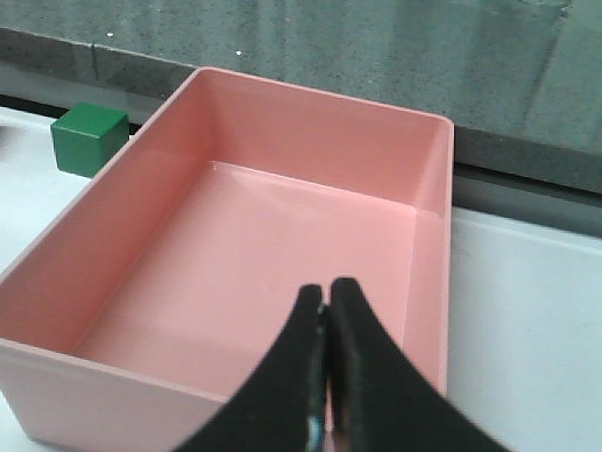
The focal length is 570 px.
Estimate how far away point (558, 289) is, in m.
0.507
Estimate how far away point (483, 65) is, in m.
0.649
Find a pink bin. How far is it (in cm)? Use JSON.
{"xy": [256, 188], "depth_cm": 55.6}
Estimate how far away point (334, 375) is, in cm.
9.4
